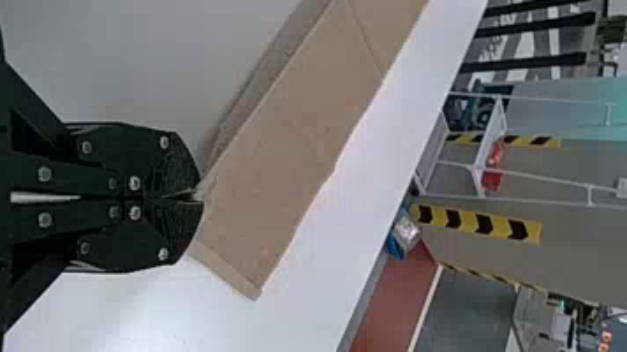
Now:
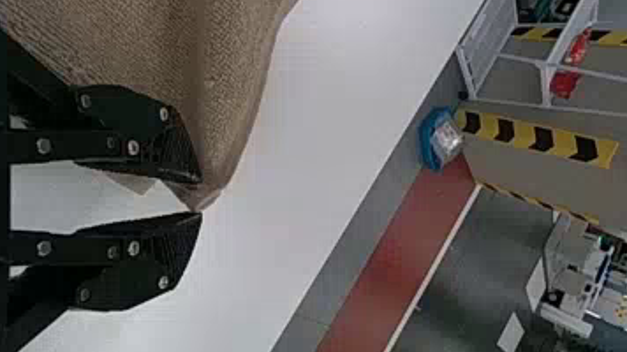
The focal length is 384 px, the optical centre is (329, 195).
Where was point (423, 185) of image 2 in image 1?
[391, 272]
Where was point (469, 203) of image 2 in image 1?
[434, 283]
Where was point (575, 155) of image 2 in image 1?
[511, 235]
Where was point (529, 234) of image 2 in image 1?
[496, 305]
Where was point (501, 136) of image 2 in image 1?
[450, 223]
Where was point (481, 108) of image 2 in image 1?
[431, 201]
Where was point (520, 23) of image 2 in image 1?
[451, 131]
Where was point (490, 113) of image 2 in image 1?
[439, 205]
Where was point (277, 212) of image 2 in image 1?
[315, 313]
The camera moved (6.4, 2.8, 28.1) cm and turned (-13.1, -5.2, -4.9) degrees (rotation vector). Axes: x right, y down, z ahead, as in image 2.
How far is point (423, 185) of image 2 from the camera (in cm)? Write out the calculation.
Same point in image 1: (391, 272)
Lens distortion: small
With the camera's turn undone = (391, 272) rotated by (13.1, 5.2, 4.9) degrees = (423, 190)
Parallax in y = 190 - 185 = 5 px, too small to triangulate
Estimated depth ~ 224.7 cm
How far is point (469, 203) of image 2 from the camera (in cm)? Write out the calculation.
Same point in image 1: (434, 283)
Lens distortion: small
With the camera's turn undone = (434, 283) rotated by (13.1, 5.2, 4.9) degrees = (465, 205)
Parallax in x = 465 - 469 = -4 px, too small to triangulate
Estimated depth ~ 285.8 cm
